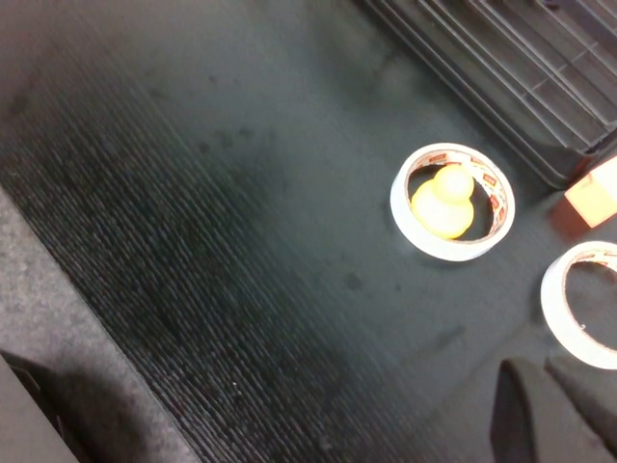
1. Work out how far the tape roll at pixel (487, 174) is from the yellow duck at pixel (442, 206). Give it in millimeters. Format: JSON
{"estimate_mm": 56}
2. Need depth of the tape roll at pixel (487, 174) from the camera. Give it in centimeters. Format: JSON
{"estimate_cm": 45.8}
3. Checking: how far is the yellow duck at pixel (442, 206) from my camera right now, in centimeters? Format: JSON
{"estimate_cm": 43.1}
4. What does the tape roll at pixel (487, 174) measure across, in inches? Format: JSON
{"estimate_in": 3.6}
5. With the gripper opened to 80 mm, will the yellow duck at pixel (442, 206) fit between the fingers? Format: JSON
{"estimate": true}
